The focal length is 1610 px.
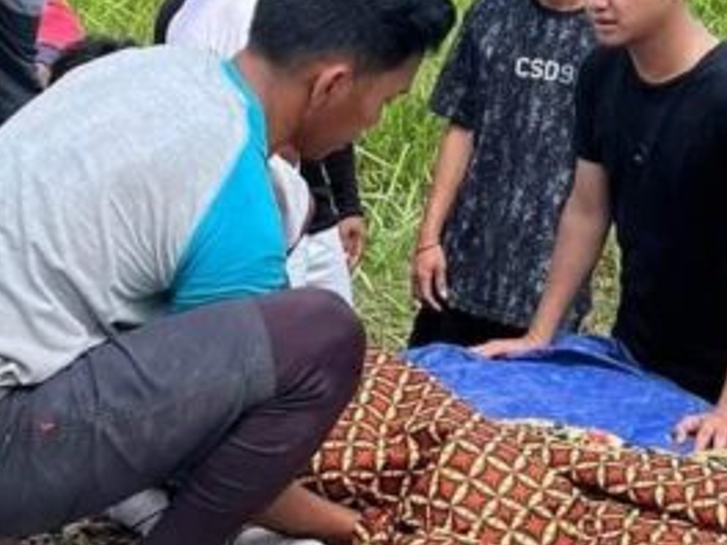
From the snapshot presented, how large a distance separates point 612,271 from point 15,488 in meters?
3.73

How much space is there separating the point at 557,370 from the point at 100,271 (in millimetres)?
1396

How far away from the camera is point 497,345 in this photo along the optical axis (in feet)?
10.8

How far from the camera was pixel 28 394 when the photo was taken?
2008 mm

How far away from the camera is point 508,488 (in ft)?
7.83

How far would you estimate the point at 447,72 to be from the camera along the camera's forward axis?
3680 mm

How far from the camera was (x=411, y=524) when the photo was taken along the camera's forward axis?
2374 millimetres

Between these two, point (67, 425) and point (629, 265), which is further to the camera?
point (629, 265)

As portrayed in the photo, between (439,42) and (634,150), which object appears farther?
(634,150)

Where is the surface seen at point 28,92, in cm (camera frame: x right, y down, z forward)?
(-71, -38, 339)

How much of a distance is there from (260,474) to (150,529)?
259mm

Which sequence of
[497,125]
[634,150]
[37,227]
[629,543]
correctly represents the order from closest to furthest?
[37,227] → [629,543] → [634,150] → [497,125]

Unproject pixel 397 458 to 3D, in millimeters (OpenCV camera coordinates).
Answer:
(53, 280, 2462)

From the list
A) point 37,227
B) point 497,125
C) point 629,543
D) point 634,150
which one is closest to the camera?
point 37,227

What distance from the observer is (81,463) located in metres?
2.00

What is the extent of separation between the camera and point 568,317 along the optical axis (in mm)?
3461

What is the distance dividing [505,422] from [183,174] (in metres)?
0.97

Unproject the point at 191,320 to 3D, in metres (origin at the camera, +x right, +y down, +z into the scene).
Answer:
(-0.21, 0.06, 2.01)

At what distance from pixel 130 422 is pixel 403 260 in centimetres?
350

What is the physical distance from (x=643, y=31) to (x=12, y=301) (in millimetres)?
1370

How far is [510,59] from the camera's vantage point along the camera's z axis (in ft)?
11.5

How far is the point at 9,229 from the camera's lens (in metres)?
1.96

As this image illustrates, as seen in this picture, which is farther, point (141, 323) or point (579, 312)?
point (579, 312)
